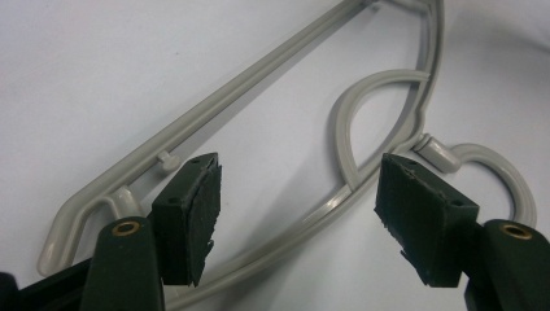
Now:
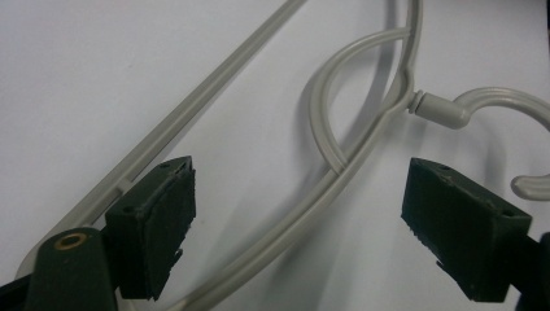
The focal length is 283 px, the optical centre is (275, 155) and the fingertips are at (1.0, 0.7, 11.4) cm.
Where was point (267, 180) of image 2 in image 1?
[288, 182]
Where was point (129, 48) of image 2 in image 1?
[178, 37]
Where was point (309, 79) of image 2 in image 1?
[338, 97]
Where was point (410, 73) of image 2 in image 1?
[422, 115]
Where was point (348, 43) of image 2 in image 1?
[375, 72]
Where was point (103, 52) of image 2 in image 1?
[154, 36]
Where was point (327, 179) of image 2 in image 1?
[344, 192]
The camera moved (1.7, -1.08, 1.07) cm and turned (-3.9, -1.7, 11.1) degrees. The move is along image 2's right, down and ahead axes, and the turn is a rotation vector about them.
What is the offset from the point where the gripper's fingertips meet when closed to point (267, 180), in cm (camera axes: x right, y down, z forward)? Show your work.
Match in image 1: (288, 182)
Lens distortion: small
Without the rotation = (288, 182) rotated by (3.9, 1.7, -11.1) degrees = (299, 159)
Disparity in x = 299 − 267 = 32 px
Pixels from centre = 299 − 275 = 24 px
Depth = (focal length × move right − pixels from centre × move ahead) ÷ disparity = (283 × 1.7 − 24 × 1.07) ÷ 32 = (481.1 − 25.68) ÷ 32 = 455.42 ÷ 32 = 14.2 cm
Right of the camera = (x − centre x) × depth ÷ focal length = (267 − 275) × 14.2 ÷ 283 = -0.4 cm
Down from the camera = (y − centre y) × depth ÷ focal length = (180 − 155) × 14.2 ÷ 283 = 1.3 cm
From the fingertips = (right, down, depth) − fingertips = (-0.4, 1.3, 14.2) − (1.0, 0.7, 11.4) = (-1.4, 0.6, 2.8) cm
Is that point where the fingertips would close? no
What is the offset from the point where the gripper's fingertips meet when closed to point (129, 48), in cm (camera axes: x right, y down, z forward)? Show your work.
Match in image 1: (178, 37)
Lens distortion: small
Without the rotation = (178, 37) rotated by (3.9, 1.7, -11.1) degrees = (162, 36)
Disparity in x = 162 − 129 = 33 px
Pixels from centre = 162 − 275 = -113 px
Depth = (focal length × move right − pixels from centre × move ahead) ÷ disparity = (283 × 1.7 − (-113) × 1.07) ÷ 33 = (481.1 − (-120.91)) ÷ 33 = 602.01 ÷ 33 = 18.2 cm
Right of the camera ≈ -9.5 cm
Down from the camera ≈ -7.0 cm
From the fingertips = (right, down, depth) − fingertips = (-9.5, -7.0, 18.2) − (1.0, 0.7, 11.4) = (-10.5, -7.7, 6.8) cm
Is that point where the fingertips would close? no
